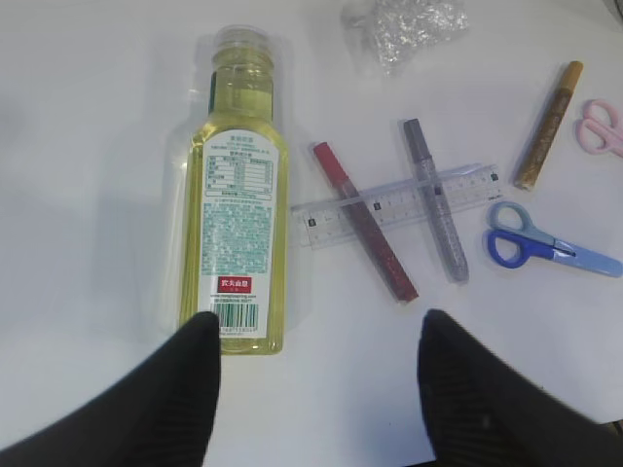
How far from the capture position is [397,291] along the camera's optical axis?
1.112 feet

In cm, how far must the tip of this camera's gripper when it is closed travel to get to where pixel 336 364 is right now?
21.9

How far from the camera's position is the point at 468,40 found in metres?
0.407

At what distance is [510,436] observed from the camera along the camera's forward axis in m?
0.070

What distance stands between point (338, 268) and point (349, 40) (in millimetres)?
181

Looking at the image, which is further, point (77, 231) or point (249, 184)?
point (77, 231)

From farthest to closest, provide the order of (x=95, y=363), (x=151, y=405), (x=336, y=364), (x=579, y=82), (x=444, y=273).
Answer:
(x=579, y=82) → (x=444, y=273) → (x=336, y=364) → (x=95, y=363) → (x=151, y=405)

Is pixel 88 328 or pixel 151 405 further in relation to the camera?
pixel 88 328

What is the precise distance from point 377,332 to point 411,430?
0.069m

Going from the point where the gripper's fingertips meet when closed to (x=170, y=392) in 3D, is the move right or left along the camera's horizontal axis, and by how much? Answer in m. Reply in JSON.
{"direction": "left", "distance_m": 0.027}

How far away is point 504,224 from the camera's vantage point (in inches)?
14.91

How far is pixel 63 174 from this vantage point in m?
0.312

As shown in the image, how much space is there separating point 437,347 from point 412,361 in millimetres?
252

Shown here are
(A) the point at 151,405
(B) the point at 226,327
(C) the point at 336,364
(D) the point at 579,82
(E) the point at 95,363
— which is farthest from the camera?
(D) the point at 579,82

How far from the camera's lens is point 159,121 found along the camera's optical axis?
0.333 metres

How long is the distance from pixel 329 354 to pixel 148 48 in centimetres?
25.0

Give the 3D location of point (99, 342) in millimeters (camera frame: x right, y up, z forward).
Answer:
(-131, -78, 298)

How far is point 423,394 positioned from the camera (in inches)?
4.54

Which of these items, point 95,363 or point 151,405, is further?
point 95,363

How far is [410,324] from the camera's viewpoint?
346 mm

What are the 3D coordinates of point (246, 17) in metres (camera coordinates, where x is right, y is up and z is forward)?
(-0.050, 0.151, 0.364)

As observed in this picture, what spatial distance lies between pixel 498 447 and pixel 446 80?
0.360 m

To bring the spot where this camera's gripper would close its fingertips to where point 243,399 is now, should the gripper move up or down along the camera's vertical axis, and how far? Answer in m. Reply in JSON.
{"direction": "down", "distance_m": 0.086}

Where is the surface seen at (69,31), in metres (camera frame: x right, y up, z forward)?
(-0.167, 0.127, 0.332)

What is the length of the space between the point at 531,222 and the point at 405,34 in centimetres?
18.1

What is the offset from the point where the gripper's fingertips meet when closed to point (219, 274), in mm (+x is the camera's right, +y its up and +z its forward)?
(-53, 0, 141)

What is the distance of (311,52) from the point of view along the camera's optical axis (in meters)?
0.371
